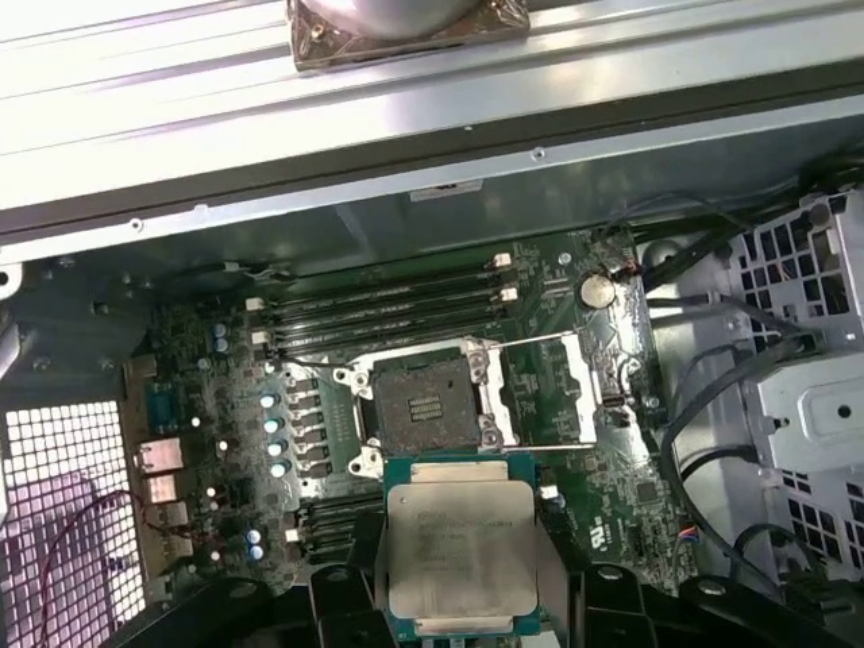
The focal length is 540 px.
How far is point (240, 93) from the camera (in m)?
0.361
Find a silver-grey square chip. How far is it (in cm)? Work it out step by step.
Pixel: (461, 536)
Opposite edges: (460, 482), (463, 617)
Apparent size = √((463 - 460)² + (617 - 482)²) = 135 px
Real size ≈ 3.9 cm
Depth = focal length × real size / apparent size = 540 × 3.9 / 135 = 15.6 cm
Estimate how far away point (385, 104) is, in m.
0.358
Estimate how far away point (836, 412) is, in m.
0.237
